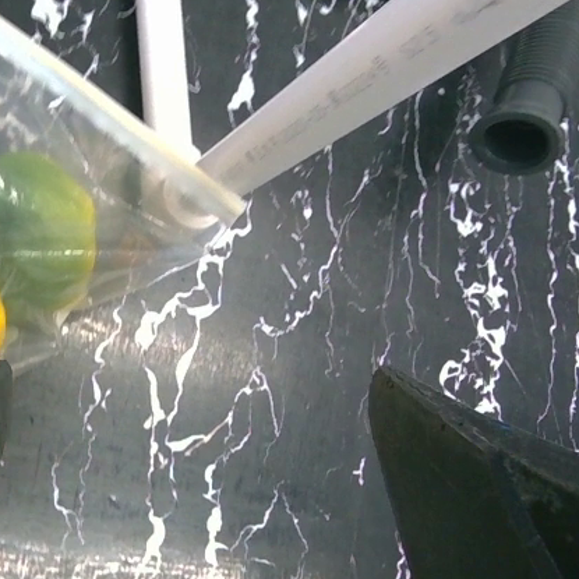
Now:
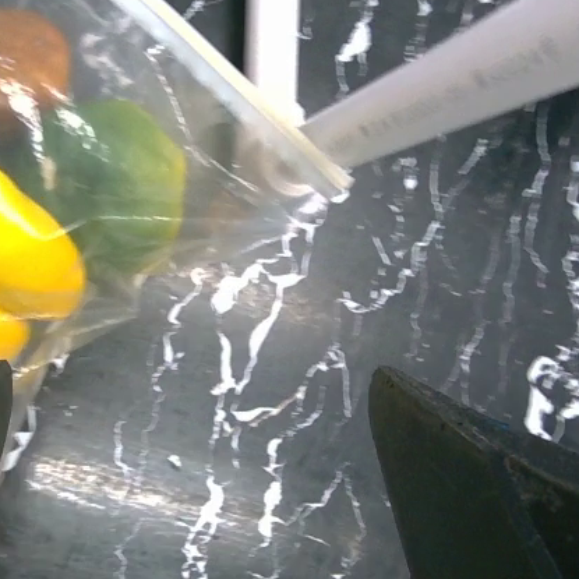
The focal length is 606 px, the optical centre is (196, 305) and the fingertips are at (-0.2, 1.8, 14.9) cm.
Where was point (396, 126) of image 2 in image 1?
[276, 148]
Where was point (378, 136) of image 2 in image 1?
[262, 159]
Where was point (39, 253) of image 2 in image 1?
out of view
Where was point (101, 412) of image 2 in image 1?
[34, 457]
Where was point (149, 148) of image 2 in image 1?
[56, 189]
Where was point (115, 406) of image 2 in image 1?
[48, 449]
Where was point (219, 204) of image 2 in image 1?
[129, 238]
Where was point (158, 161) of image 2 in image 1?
[65, 200]
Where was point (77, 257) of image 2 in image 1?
out of view
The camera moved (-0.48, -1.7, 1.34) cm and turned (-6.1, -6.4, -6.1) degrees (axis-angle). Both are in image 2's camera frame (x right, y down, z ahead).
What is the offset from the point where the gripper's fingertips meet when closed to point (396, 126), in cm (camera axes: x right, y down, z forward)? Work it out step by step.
In image 1: (276, 148)
Lens distortion: small
Corrected for the turn = (276, 148) rotated by (6.1, 6.4, 6.1) degrees = (371, 86)
Shift in y = 86 - 126 = -40 px
Pixels from centre = 86 - 305 = -219 px
Depth = (focal length * move down - pixels from centre * move ahead) / shift = (606 * (-1.7) - (-219) * 1.34) / (-40) = (-1030.2 - (-293.46)) / (-40) = -736.74 / (-40) = 18.4 cm
Right of the camera = (x - centre x) * depth / focal length = (396 - 196) * 18.4 / 606 = 6.1 cm
Down from the camera = (y - centre y) * depth / focal length = (126 - 305) * 18.4 / 606 = -5.4 cm
From the fingertips = (right, down, depth) - fingertips = (6.1, -5.4, 18.4) - (-0.2, 1.8, 14.9) = (6.3, -7.2, 3.5) cm
Between the fingers? no
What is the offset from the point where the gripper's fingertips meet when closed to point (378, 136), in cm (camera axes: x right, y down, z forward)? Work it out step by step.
In image 1: (262, 159)
Lens distortion: small
Corrected for the turn = (262, 159) rotated by (6.1, 6.4, 6.1) degrees = (354, 97)
Shift in y = 97 - 136 = -39 px
Pixels from centre = 97 - 305 = -208 px
Depth = (focal length * move down - pixels from centre * move ahead) / shift = (606 * (-1.7) - (-208) * 1.34) / (-39) = (-1030.2 - (-278.72)) / (-39) = -751.48 / (-39) = 19.3 cm
Right of the camera = (x - centre x) * depth / focal length = (378 - 196) * 19.3 / 606 = 5.8 cm
Down from the camera = (y - centre y) * depth / focal length = (136 - 305) * 19.3 / 606 = -5.4 cm
From the fingertips = (right, down, depth) - fingertips = (5.8, -5.4, 19.3) - (-0.2, 1.8, 14.9) = (6.0, -7.2, 4.4) cm
Between the fingers? no
